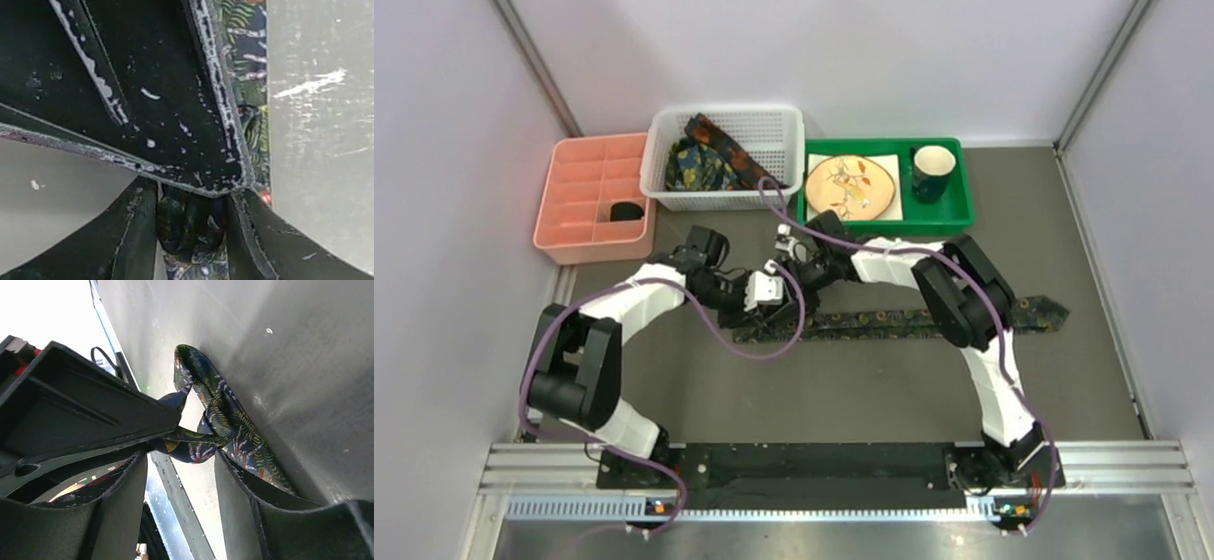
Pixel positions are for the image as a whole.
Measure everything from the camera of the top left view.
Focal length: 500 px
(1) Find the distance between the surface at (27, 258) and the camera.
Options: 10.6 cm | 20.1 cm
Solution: 20.1 cm
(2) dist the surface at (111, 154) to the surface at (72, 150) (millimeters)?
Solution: 8 mm
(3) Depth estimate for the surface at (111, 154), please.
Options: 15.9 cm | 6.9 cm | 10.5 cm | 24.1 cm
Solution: 10.5 cm
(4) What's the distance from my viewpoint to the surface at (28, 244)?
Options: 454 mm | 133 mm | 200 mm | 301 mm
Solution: 200 mm
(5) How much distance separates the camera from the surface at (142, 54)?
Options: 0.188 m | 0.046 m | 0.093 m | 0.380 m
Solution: 0.093 m
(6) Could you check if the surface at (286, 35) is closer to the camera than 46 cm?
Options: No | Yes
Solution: Yes
